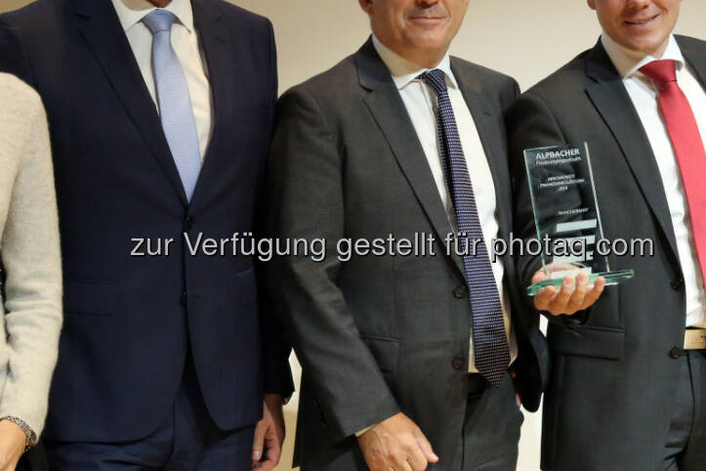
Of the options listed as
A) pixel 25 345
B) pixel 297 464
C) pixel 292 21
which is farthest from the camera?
pixel 292 21

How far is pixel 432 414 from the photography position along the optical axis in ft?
6.55

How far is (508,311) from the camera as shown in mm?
2096

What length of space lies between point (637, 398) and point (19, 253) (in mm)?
1115

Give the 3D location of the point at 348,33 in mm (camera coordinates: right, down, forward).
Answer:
(-13, -551, 3021)

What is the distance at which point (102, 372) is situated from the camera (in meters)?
1.95

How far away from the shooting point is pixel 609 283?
201 cm

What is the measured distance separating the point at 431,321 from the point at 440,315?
0.02 metres

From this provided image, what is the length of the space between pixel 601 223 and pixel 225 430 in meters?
0.77

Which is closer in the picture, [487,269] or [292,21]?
[487,269]

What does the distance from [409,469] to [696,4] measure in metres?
2.12

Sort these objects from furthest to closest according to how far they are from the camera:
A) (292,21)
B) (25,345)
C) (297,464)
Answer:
(292,21) > (297,464) > (25,345)

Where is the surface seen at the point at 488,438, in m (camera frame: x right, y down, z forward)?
(0.25, 0.37, 2.06)

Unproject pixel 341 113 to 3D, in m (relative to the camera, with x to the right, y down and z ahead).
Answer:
(-0.02, -0.22, 2.00)

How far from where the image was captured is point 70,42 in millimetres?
1978

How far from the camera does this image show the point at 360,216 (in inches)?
78.3

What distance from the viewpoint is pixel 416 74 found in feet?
6.73

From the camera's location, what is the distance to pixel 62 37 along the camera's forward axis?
1.98 metres

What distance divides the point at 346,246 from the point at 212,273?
9.5 inches

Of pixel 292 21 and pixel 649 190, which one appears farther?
pixel 292 21

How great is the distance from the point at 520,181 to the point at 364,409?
1.76 ft

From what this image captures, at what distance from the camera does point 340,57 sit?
9.93ft

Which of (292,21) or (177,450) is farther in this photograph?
(292,21)
